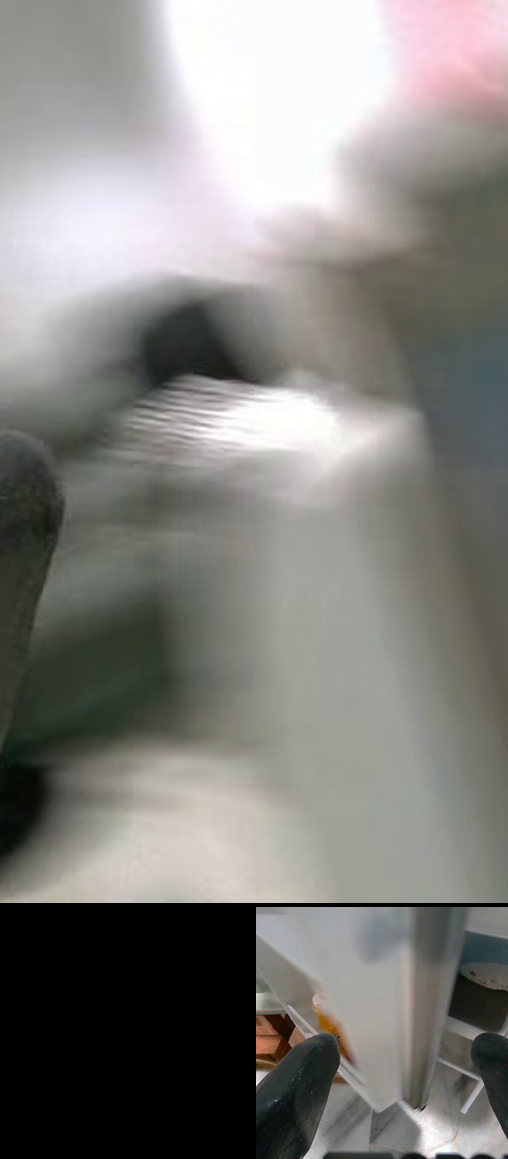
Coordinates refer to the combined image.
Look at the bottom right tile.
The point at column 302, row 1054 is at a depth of seven centimetres.
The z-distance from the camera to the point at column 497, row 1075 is eight centimetres.
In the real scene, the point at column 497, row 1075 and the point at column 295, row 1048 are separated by eight centimetres, point to point.
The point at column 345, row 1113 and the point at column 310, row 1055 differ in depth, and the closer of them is the point at column 310, row 1055.
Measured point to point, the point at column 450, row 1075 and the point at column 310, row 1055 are eighty-seven centimetres apart.
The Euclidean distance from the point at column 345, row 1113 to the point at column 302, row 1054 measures eighty-two centimetres.
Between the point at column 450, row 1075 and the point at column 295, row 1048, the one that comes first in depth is the point at column 295, row 1048.
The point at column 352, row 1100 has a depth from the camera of eighty-five centimetres.
